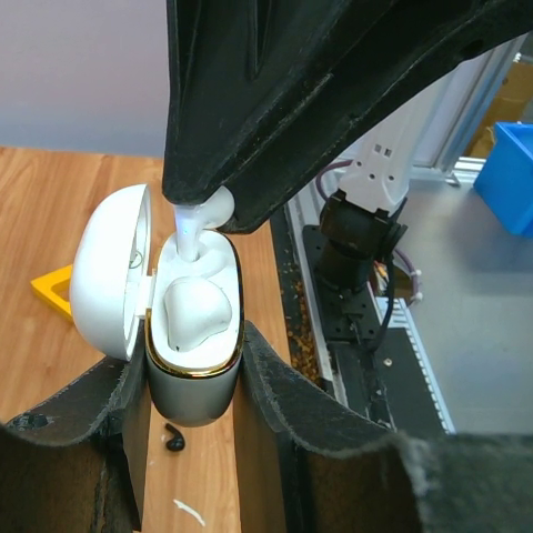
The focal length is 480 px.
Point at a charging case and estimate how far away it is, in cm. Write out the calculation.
Pixel: (189, 293)
Edges: (89, 222), (238, 369)
Apparent span = sqrt((238 - 89)**2 + (369 - 222)**2) = 209 px
True span ~ 4.7 cm
Depth = focal length * true span / apparent span = 480 * 4.7 / 209 = 10.8 cm
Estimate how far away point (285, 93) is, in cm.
10.7
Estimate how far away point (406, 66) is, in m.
0.120
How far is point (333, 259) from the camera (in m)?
0.589
